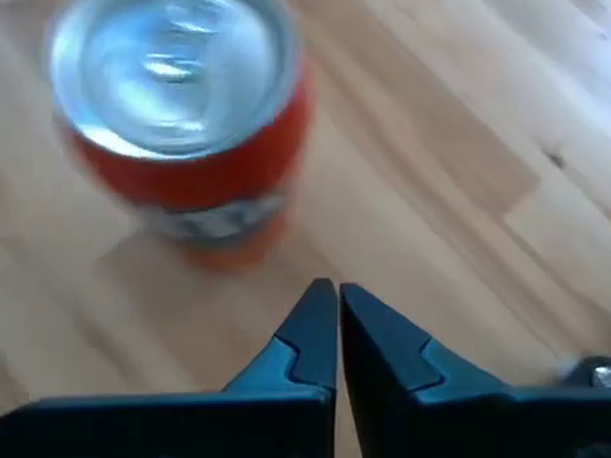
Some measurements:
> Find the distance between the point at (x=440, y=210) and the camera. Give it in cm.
22.6 cm
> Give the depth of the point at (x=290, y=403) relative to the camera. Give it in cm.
3.5 cm
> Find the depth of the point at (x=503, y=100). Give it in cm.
24.3 cm
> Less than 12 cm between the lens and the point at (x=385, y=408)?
yes
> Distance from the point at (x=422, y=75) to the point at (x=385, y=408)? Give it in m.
0.214 m
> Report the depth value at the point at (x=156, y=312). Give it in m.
0.204 m
